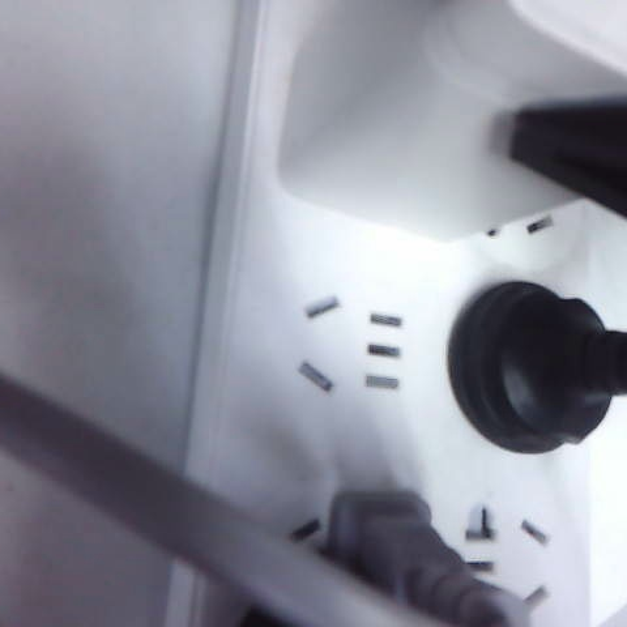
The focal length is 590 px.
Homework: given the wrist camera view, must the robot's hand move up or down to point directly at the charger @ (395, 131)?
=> up
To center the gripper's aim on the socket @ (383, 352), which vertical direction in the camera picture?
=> up
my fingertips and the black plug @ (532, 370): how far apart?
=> 5.4 centimetres
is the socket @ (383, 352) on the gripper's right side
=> yes
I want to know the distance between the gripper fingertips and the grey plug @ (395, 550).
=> 1.4 centimetres
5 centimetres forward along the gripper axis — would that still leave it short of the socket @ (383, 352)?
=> no
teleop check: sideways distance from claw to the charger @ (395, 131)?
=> 1.3 centimetres to the right
